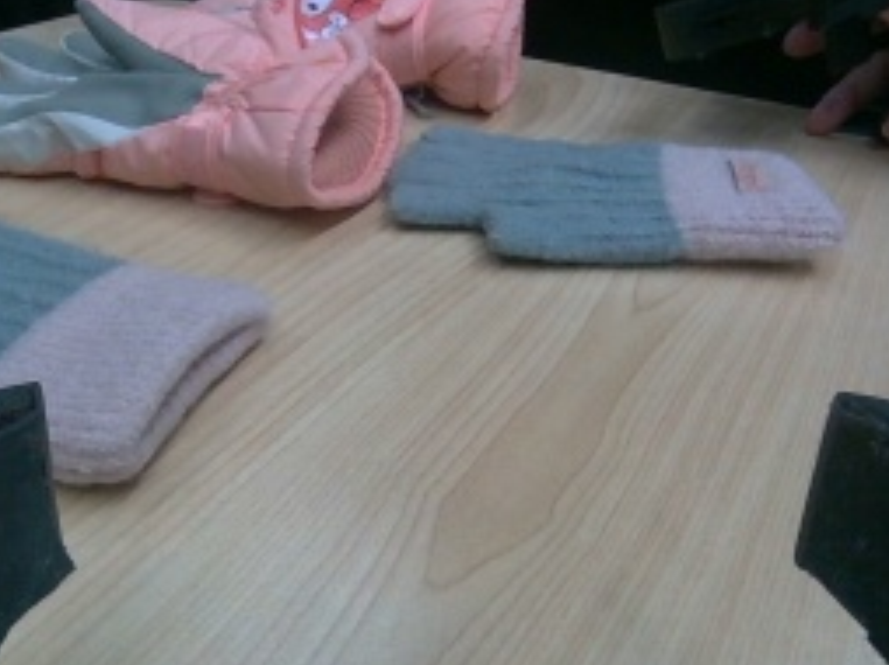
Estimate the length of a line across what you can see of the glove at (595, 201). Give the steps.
Real size ≈ 15.5 cm
Endpoints: (394, 186), (840, 221)
Apparent size = √((840 - 394)² + (221 - 186)²) = 447 px
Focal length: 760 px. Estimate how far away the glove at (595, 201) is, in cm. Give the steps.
Distance = focal length × real size / apparent size = 760 × 15.5 / 447 = 26.4 cm
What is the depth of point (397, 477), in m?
0.182
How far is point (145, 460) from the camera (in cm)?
17.8
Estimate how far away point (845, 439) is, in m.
0.080
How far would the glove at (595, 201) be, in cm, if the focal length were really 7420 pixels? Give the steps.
Distance = focal length × real size / apparent size = 7420 × 15.5 / 447 = 257.3 cm
